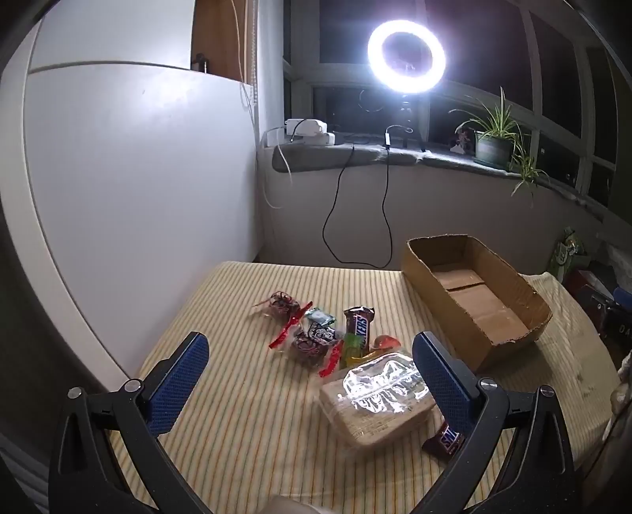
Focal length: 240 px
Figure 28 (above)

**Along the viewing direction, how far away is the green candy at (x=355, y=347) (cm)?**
26.8 cm

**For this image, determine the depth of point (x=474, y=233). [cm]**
67.5 cm

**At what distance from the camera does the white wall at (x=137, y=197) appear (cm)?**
26.0 cm

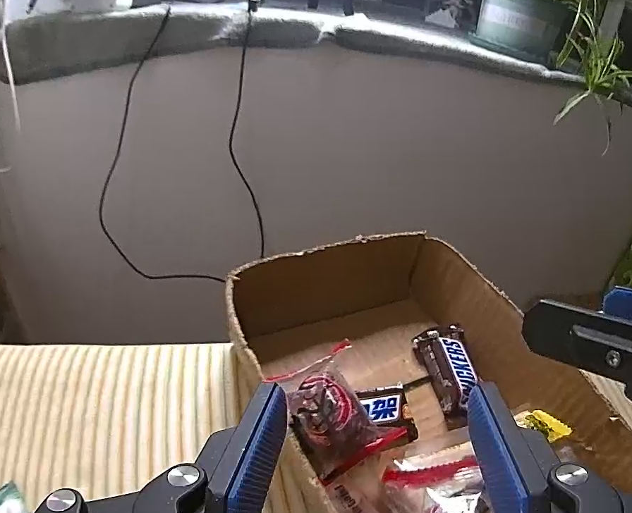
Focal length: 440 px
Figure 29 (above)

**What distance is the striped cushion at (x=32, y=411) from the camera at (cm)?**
22.8 cm

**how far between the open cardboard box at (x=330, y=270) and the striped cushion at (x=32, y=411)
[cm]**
23.3 cm

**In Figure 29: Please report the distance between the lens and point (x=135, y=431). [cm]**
23.4 cm

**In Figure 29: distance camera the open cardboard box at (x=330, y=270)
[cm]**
30.9 cm

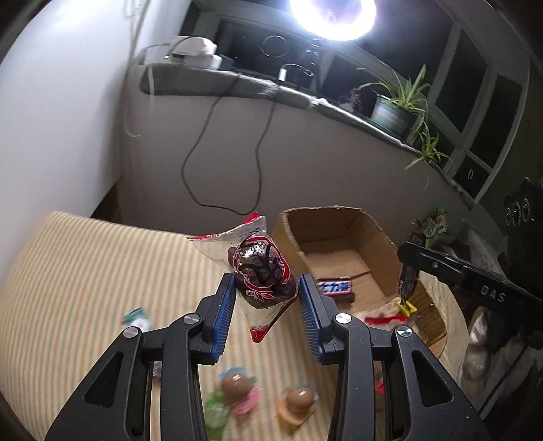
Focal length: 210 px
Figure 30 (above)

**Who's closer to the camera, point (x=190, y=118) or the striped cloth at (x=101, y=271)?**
the striped cloth at (x=101, y=271)

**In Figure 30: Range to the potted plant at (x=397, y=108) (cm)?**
48.7 cm

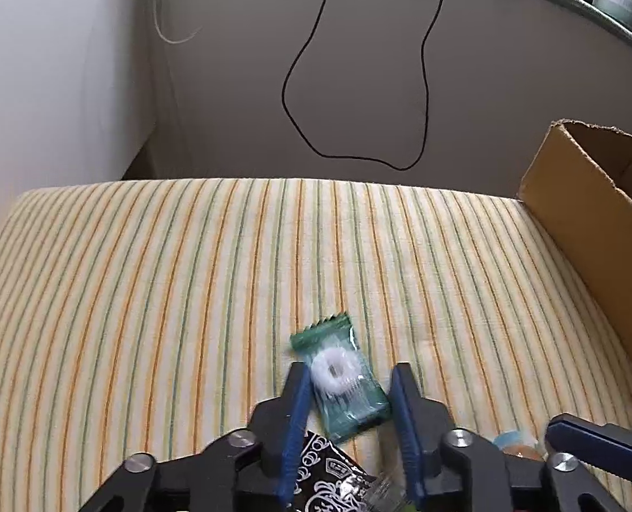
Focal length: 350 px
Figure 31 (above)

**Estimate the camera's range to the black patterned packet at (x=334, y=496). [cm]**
8.7 cm

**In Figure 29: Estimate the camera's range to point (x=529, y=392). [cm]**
25.8 cm

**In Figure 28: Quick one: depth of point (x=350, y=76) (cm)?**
104.3 cm

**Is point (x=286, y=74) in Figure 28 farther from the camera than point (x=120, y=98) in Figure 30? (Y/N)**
Y

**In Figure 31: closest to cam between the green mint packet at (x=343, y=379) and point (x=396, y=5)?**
the green mint packet at (x=343, y=379)

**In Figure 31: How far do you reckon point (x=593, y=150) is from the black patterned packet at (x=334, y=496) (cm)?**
28.1 cm

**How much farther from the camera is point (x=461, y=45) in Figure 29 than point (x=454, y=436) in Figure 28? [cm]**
35.0 cm

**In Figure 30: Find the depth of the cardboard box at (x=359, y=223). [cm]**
33.4 cm

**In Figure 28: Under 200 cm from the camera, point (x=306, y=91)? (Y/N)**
Y

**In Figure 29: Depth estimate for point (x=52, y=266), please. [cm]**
57.1 cm

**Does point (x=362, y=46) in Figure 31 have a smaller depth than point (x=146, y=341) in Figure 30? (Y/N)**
N

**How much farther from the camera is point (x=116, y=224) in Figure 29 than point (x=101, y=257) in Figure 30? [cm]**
36.5 cm

